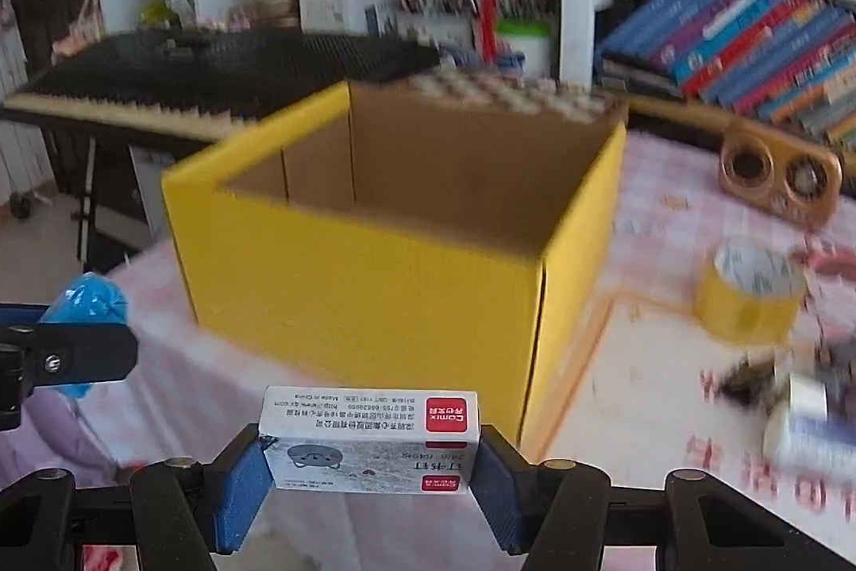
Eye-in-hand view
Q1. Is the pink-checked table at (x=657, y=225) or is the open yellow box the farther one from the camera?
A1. That's the pink-checked table.

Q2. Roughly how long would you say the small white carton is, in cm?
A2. 4.6 centimeters or so.

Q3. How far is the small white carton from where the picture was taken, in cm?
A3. That's 12.5 centimeters.

